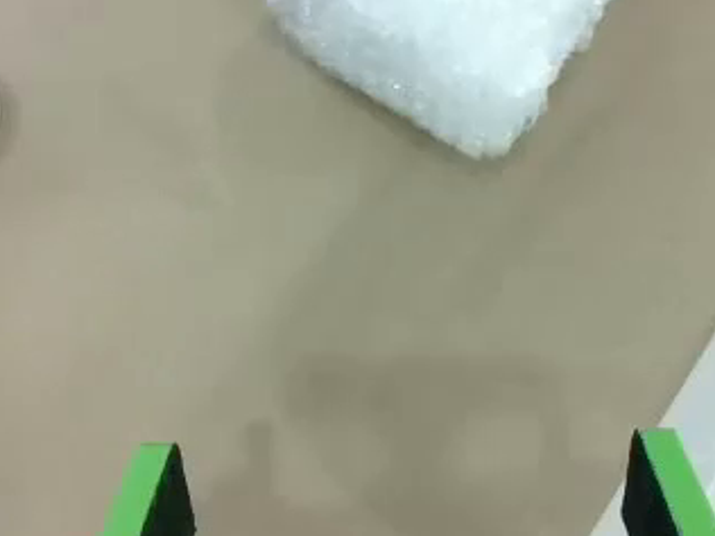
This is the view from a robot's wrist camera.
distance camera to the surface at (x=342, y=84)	10.7 inches.
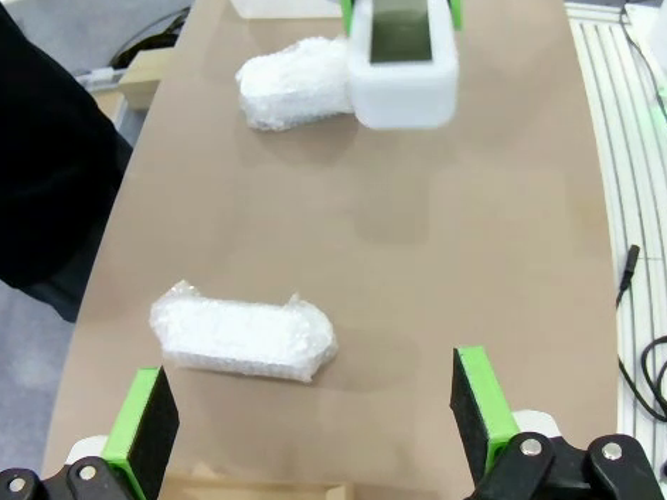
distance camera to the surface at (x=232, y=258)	22.2 inches.
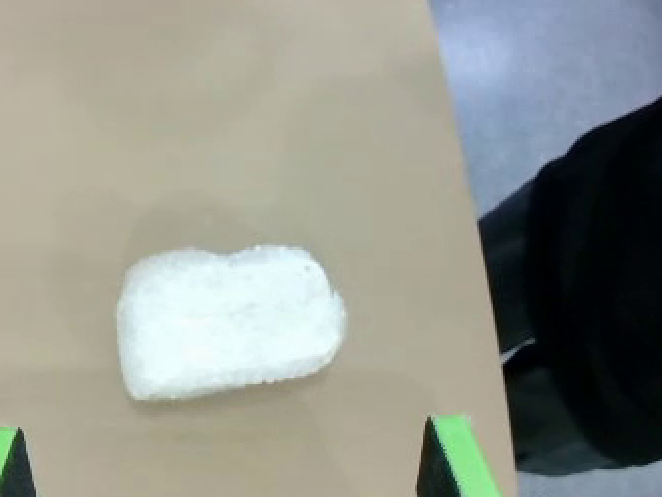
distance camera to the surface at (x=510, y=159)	73.6 inches.
